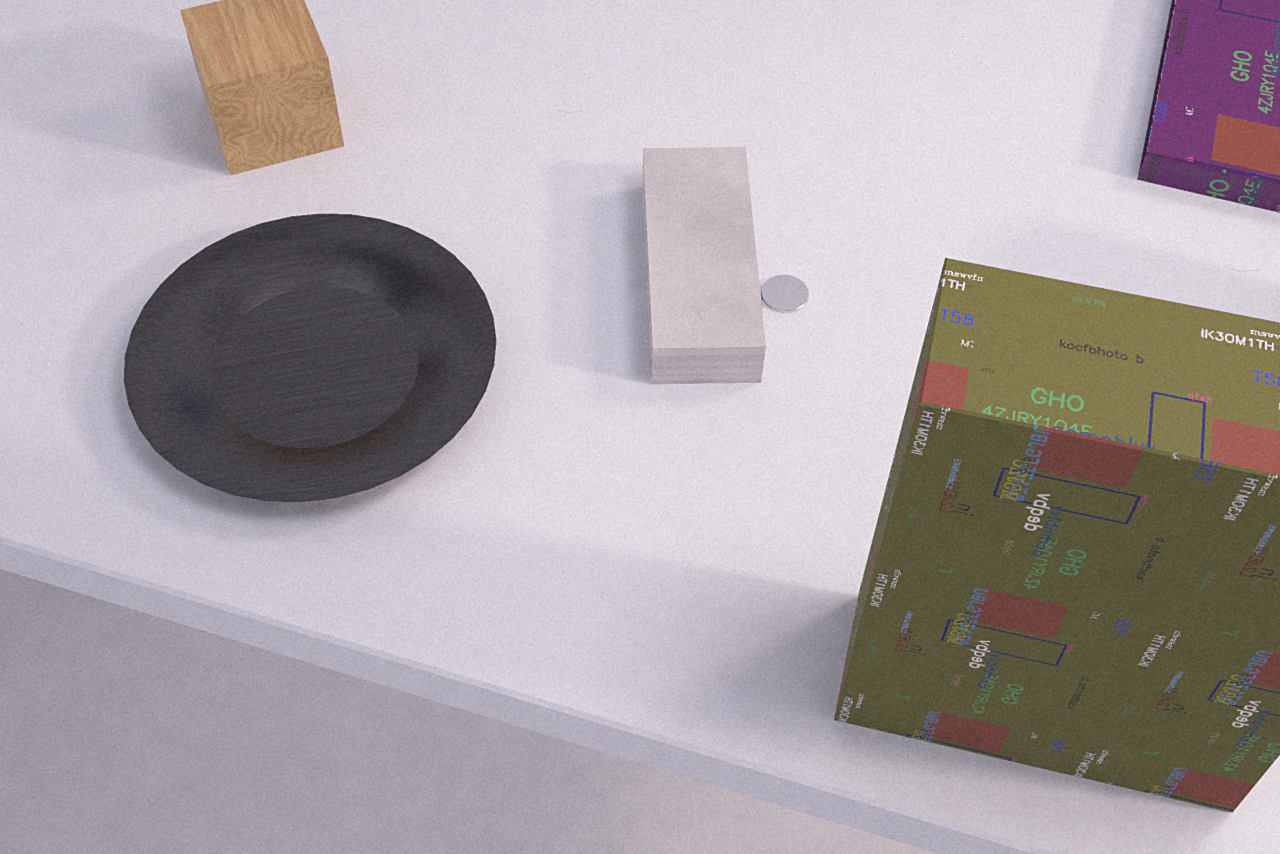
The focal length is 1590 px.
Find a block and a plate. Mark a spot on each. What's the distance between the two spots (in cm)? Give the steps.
Block: pixel (701, 267), depth ~ 73.6 cm
Plate: pixel (310, 357), depth ~ 72.9 cm
Offset across the image ~ 18.4 cm
Depth offset = 73.6 - 72.9 = 0.7 cm
Distance = sqrt(offset across the image**2 + depth offset**2) = sqrt(18.4**2 + 0.7**2) = 18.4 cm
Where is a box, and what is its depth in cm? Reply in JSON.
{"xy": [1081, 540], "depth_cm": 49.5}
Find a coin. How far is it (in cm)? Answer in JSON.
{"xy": [785, 293], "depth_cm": 75.9}
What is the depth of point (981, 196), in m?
0.802
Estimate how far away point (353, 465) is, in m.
0.685
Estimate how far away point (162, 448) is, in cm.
68.3
